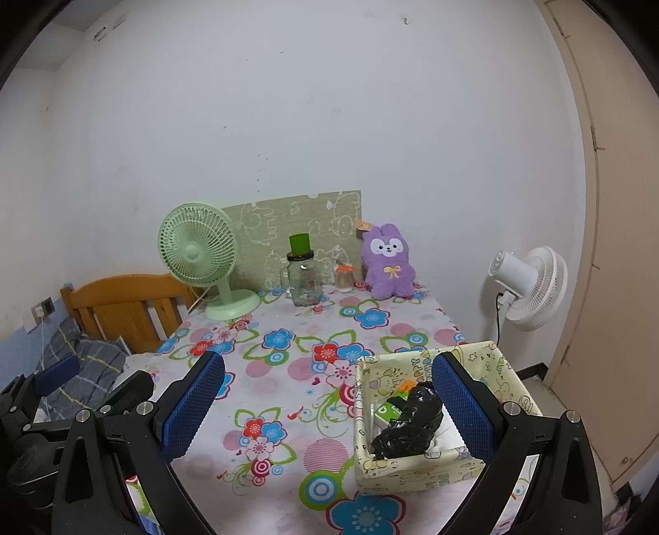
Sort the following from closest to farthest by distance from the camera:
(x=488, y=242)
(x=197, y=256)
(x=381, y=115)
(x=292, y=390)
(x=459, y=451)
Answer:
(x=459, y=451) < (x=292, y=390) < (x=197, y=256) < (x=381, y=115) < (x=488, y=242)

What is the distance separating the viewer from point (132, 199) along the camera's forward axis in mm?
685

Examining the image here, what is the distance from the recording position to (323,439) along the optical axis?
0.980 feet

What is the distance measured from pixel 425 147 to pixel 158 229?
0.92 metres

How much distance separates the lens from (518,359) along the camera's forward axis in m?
1.00

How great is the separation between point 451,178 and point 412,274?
0.34m

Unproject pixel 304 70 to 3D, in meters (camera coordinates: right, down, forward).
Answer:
(-0.068, -0.630, 0.561)

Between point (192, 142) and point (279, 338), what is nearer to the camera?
point (279, 338)

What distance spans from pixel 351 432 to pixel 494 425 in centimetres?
29.4

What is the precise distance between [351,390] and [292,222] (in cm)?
52.7

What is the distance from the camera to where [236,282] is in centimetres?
81.2

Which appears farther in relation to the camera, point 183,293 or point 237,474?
point 183,293

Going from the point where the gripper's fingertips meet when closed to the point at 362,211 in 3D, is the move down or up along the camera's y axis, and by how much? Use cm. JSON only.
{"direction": "up", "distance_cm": 24.7}

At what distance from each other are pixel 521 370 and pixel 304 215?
1358 millimetres

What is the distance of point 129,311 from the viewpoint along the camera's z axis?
816 mm

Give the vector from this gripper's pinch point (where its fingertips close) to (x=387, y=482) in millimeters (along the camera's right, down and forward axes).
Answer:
(56, 152, 49)

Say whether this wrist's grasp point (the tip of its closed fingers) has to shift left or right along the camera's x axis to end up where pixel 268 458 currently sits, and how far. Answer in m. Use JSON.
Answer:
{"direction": "left", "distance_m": 0.079}

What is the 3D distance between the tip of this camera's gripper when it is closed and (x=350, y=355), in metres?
0.36

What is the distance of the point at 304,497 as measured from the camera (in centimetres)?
21.5

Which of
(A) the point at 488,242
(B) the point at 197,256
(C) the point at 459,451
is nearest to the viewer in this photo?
(C) the point at 459,451

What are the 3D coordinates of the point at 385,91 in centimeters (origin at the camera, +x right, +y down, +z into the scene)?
(17.4, -56.8, 58.7)

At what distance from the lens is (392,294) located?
2.170ft

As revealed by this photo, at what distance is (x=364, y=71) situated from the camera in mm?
561

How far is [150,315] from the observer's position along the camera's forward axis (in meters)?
0.85

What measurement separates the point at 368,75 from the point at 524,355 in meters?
1.42

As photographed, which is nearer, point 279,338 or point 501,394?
point 501,394

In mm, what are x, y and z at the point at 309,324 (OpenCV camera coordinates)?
(-42, 100, 593)
